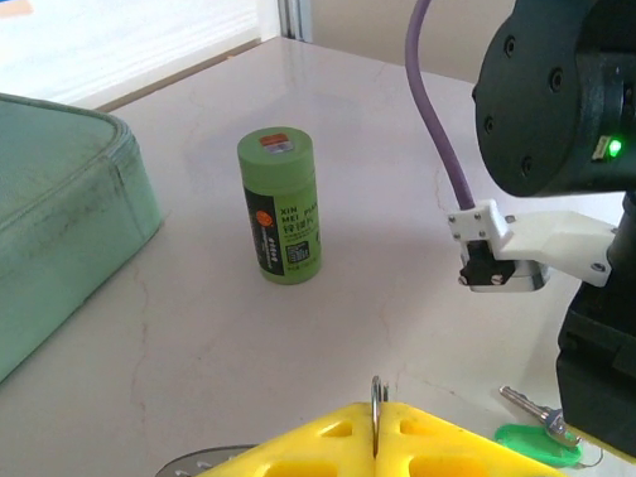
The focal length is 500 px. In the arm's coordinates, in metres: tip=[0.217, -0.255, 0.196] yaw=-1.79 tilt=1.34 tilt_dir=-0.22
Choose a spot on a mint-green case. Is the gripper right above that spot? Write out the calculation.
Mint-green case: pixel (61, 207)
Where the gripper would land: below the picture
Error right in the picture ≈ -0.203 m
Error up in the picture ≈ 0.212 m
Picture right, in the arm's axes = (cos(yaw), sin(yaw)) = (cos(-1.79), sin(-1.79)) = (-0.217, -0.976)
Picture up, in the arm's axes = (-sin(yaw), cos(yaw)) = (0.976, -0.217)
Move = error right · picture right + error up · picture up = -0.203 · (-0.217, -0.976) + 0.212 · (0.976, -0.217) = (0.251, 0.152) m
Target = tip + move = (0.217, -0.255) + (0.251, 0.152) = (0.468, -0.103) m
Length of the move = √(0.251² + 0.152²) = 0.293 m
Lined up (within 0.02 m)? 0.293 ≥ 0.02, so no
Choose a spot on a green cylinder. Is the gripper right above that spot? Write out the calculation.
Green cylinder: pixel (276, 164)
Where the gripper would land: below the picture
Error right in the picture ≈ -0.061 m
Error up in the picture ≈ 0.222 m
Picture right, in the arm's axes = (cos(yaw), sin(yaw)) = (cos(-1.79), sin(-1.79)) = (-0.217, -0.976)
Picture up, in the arm's axes = (-sin(yaw), cos(yaw)) = (0.976, -0.217)
Move = error right · picture right + error up · picture up = -0.061 · (-0.217, -0.976) + 0.222 · (0.976, -0.217) = (0.230, 0.011) m
Target = tip + move = (0.217, -0.255) + (0.230, 0.011) = (0.447, -0.244) m
Length of the move = √(0.230² + 0.011²) = 0.230 m
Lined up (within 0.02 m)? 0.230 ≥ 0.02, so no
